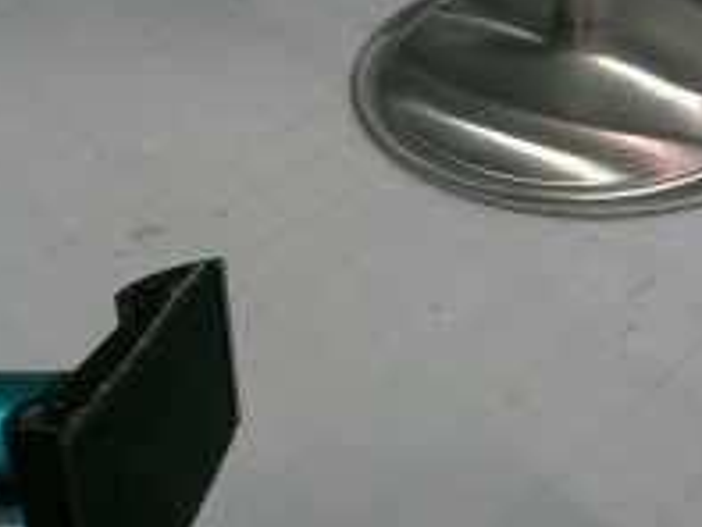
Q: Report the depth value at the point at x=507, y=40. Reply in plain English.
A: Around 0.249 meters.
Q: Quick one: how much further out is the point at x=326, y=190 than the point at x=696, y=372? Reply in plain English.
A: Roughly 0.063 meters farther from the camera.
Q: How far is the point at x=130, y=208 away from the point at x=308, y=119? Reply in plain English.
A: My estimate is 0.060 meters.
